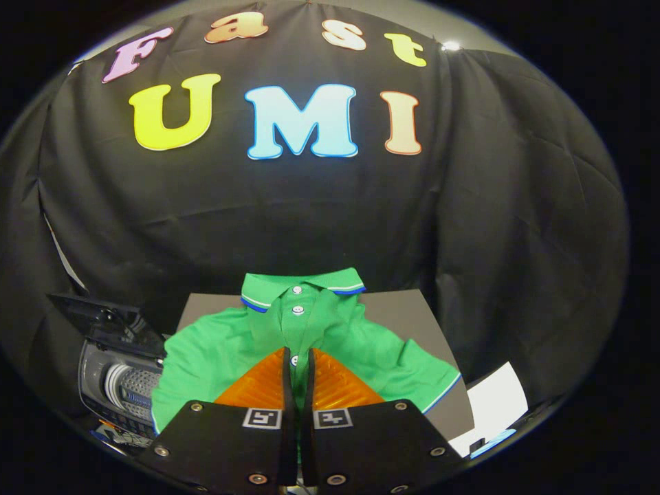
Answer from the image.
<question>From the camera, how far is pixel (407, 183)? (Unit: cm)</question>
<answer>81.9cm or so.</answer>
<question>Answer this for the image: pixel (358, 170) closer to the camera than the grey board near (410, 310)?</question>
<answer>No</answer>
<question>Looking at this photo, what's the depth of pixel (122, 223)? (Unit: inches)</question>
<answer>21.8in, roughly.</answer>
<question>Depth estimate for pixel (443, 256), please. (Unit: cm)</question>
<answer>88.6cm from the camera.</answer>
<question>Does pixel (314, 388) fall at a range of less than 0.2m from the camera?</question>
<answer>Yes</answer>
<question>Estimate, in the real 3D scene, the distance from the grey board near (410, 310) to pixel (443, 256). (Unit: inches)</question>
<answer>Straight line: 26.0in.</answer>
